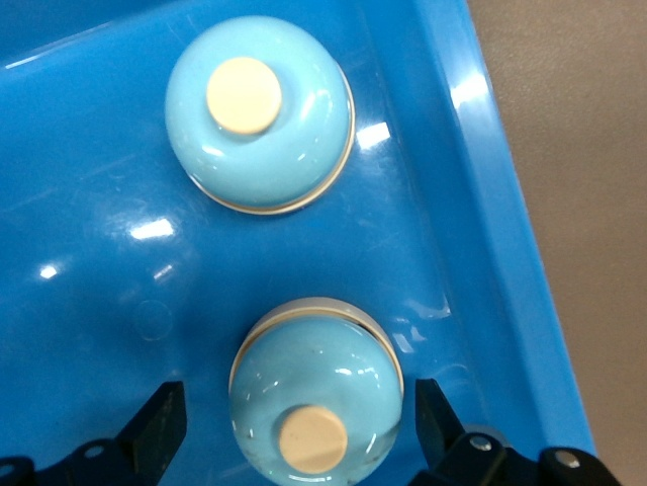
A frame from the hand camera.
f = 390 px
Q: How far does the blue bell seen at [315, 397] sit to either side of the jaws? Use cm.
A: 0.7 centimetres right
Q: Can you tell how far the blue bell seen at [315, 397] is from the camera? Use cm.
A: About 11.4 centimetres
